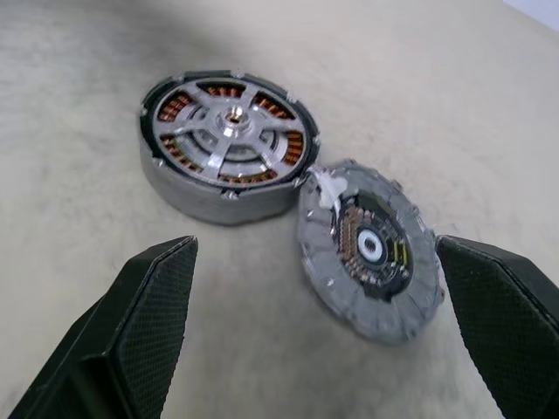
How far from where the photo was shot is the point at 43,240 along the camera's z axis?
0.138m

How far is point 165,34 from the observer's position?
0.789 ft

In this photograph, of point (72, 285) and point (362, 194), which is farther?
point (362, 194)

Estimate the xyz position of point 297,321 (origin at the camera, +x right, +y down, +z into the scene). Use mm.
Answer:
(10, 49, 151)

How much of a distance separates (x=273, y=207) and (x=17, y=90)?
14.2cm

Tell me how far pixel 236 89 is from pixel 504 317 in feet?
0.571

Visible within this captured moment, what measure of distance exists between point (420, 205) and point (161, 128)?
6.15 inches

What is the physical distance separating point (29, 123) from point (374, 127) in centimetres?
20.3

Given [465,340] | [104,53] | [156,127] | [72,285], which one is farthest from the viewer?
[104,53]

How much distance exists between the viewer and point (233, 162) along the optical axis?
0.551 feet

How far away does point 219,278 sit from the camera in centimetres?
15.2

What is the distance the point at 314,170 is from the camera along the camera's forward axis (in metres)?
0.173

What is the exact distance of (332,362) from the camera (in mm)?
145

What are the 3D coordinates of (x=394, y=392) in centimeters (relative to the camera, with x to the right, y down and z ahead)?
(5.0, 7.6, 14.4)

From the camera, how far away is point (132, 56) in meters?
0.216

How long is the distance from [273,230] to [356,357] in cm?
6.9

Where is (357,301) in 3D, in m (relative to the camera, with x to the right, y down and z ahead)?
(0.035, 0.038, 0.145)

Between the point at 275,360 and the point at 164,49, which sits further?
the point at 164,49

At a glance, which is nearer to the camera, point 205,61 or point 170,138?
point 170,138

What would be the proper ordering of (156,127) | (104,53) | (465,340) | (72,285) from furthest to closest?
(104,53) > (156,127) > (72,285) > (465,340)

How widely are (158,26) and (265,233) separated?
0.175m

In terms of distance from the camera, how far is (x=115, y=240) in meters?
0.148

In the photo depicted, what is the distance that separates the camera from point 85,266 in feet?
0.454
